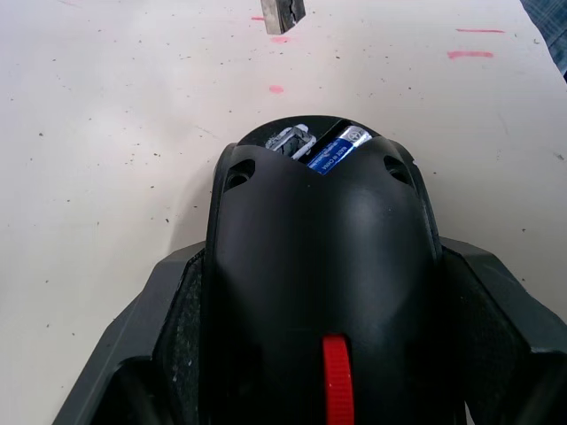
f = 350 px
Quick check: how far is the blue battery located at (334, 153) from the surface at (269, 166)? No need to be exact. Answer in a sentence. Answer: The vector from the blue battery located at (334, 153) to the surface at (269, 166) has a length of 2 centimetres.
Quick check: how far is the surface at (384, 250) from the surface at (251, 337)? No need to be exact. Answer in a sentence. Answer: The vector from the surface at (384, 250) to the surface at (251, 337) has a length of 4 centimetres.
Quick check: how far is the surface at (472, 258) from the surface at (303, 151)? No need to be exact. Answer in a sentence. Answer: The vector from the surface at (472, 258) to the surface at (303, 151) has a length of 5 centimetres.
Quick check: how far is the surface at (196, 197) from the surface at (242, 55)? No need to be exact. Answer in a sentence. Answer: The vector from the surface at (196, 197) to the surface at (242, 55) has a length of 8 centimetres.
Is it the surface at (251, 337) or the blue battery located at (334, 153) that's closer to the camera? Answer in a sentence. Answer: Of the surface at (251, 337) and the blue battery located at (334, 153), the one in front from the camera's view is the surface at (251, 337).
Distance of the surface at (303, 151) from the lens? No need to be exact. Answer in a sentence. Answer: Relative to the camera, the surface at (303, 151) sits at a depth of 10 centimetres.
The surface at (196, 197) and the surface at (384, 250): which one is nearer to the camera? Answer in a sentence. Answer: Out of the surface at (196, 197) and the surface at (384, 250), closest to the camera is the surface at (384, 250).
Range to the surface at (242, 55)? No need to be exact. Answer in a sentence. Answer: Seen from the camera, the surface at (242, 55) lies at a depth of 16 centimetres.
